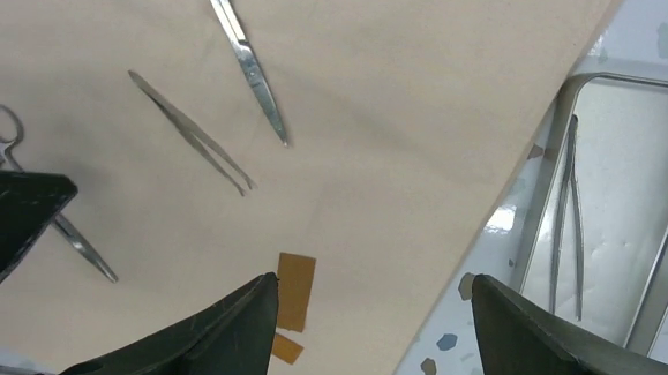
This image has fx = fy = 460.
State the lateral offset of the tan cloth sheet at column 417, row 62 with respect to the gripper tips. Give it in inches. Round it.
1 inch to the right

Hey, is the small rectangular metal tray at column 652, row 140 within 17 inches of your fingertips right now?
yes

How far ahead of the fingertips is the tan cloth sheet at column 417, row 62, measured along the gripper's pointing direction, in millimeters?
approximately 160 millimeters

